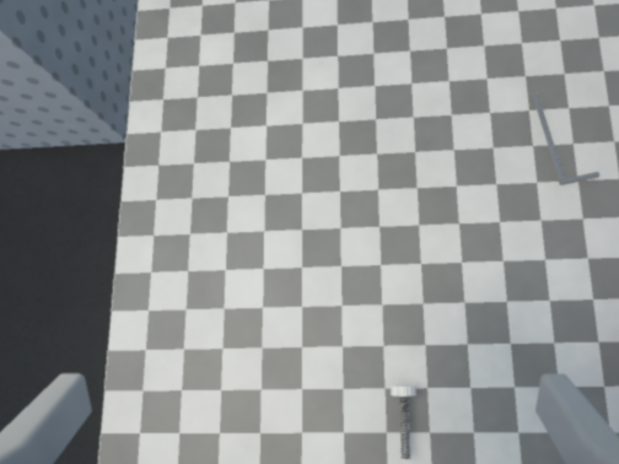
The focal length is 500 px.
**Question:** Distance, the bolt @ (404,416) to the hex key @ (553,149)? Tell me briefly.
**Answer:** Roughly 25.7 centimeters in a straight line.

**Question:** Find the distance between the bolt @ (404,416) and the camera. Tell me briefly.
**Answer:** Roughly 37.6 centimeters from the viewpoint.

**Question:** Quick one: depth of point (355,388)? Tell me briefly.
**Answer:** I'd estimate 39.9 centimeters.

**Question:** Please tell me the depth of the hex key @ (553,149) as seen from the camera. Tell me briefly.
**Answer:** Looks like 42.1 centimeters.

**Question:** I'd like to know the distance between point (355,388) and point (482,122). Tell me briefly.
**Answer:** About 25.7 centimeters apart.

**Question:** Estimate the real-world distance between point (20,343) and point (313,3). Tell me briefly.
**Answer:** About 106.7 centimeters.

**Question:** What's the range from the camera to point (502,320)? Tell me briefly.
**Answer:** Its depth is about 39.5 centimeters.

